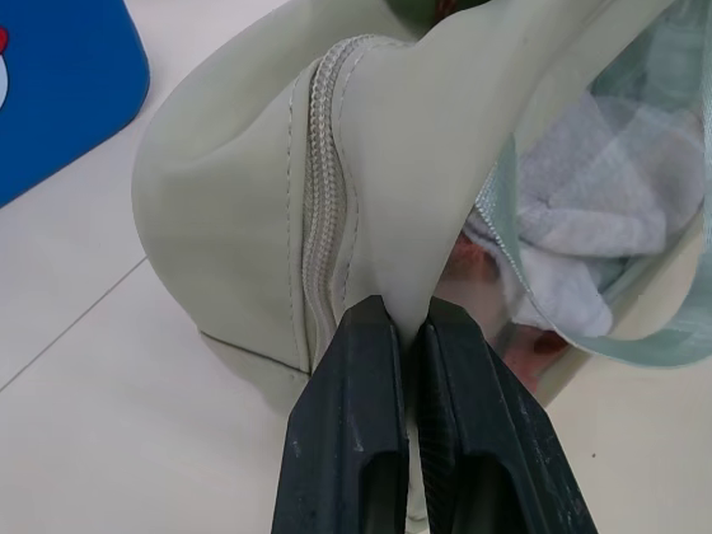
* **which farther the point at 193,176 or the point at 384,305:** The point at 193,176
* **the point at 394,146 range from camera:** 8.7 cm
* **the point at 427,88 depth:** 8.8 cm
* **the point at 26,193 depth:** 32.7 cm
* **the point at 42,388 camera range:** 24.2 cm
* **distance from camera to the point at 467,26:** 9.2 cm
